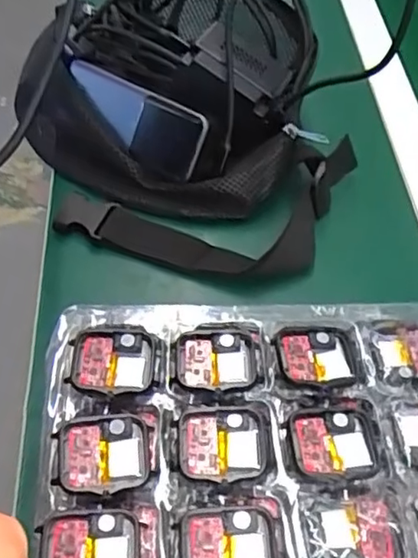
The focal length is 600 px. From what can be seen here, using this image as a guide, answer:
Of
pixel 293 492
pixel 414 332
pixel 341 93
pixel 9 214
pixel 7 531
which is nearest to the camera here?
pixel 7 531

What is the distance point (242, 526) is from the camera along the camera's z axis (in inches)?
10.72

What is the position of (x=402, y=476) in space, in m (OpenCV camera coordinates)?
(0.097, 0.099, 0.299)

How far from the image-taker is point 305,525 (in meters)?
0.276

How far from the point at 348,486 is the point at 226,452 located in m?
0.062

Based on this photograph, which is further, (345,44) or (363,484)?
(345,44)

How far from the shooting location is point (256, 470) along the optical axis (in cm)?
29.1

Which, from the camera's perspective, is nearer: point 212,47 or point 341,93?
point 212,47

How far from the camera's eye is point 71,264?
1.522 feet

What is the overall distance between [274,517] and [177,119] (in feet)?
1.031

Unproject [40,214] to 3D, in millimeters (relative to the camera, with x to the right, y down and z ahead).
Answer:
(-382, -145, 1381)

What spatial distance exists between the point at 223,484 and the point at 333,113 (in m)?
0.363

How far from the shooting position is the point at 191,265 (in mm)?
443

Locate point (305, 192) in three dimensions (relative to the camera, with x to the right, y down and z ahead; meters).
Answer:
(0.075, -0.067, 0.476)

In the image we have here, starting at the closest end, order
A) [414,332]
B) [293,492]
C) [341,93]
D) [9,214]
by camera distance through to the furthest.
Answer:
1. [293,492]
2. [414,332]
3. [341,93]
4. [9,214]

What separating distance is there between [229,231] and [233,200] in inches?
0.94

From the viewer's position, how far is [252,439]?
0.301 metres

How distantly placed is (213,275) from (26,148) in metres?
1.217

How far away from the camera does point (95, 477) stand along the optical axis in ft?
0.934

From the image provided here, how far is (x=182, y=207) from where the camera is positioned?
1.557ft

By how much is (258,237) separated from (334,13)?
1.180ft

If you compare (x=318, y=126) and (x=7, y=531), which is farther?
(x=318, y=126)

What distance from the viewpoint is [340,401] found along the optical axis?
0.319 metres
